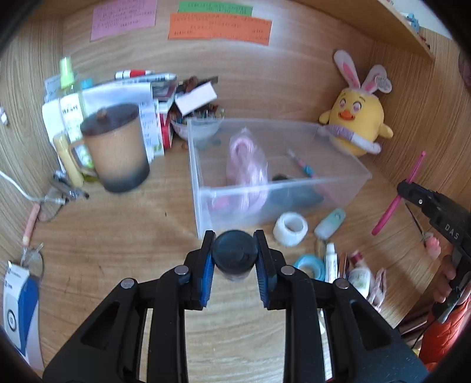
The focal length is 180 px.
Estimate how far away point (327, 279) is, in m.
0.16
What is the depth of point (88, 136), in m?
0.16
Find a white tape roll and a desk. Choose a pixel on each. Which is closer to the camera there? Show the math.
White tape roll: pixel (290, 228), depth ≈ 21.8 cm
Desk: pixel (124, 250), depth ≈ 17.9 cm
Comparison: 17.9 < 21.8
Closer: desk
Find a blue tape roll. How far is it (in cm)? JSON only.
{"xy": [309, 265], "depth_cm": 18.6}
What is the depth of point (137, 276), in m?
0.16
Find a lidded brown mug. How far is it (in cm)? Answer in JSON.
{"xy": [118, 147], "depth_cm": 19.0}
